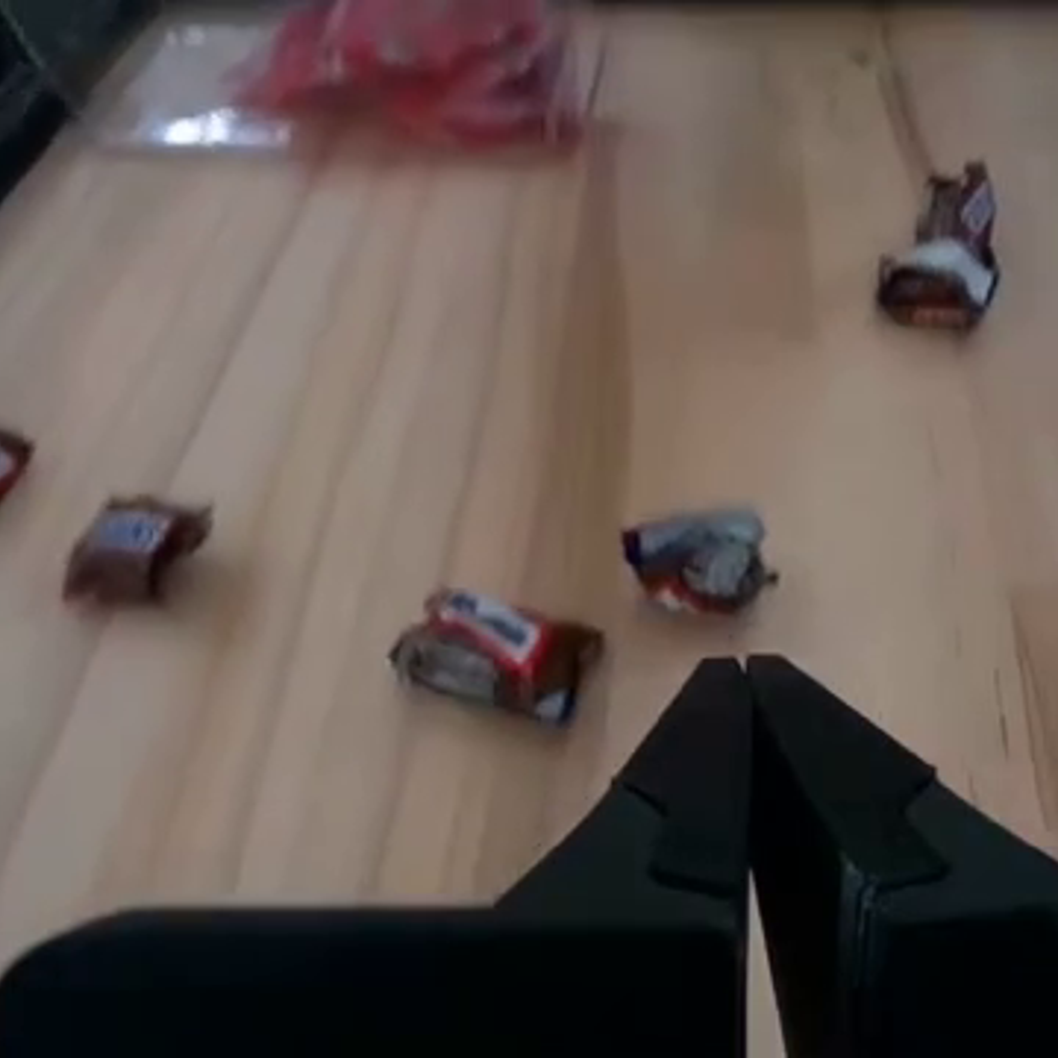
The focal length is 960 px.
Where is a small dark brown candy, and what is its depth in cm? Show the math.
Location: (148, 530)
Opposite edges: (72, 551), (192, 551)
Apparent size = 192 - 72 = 120 px
True size ≈ 3.3 cm
Distance from the camera = focal length * true size / apparent size = 960 * 3.3 / 120 = 26.4 cm
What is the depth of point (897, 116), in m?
0.43
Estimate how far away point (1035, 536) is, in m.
0.28
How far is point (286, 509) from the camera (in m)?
0.29
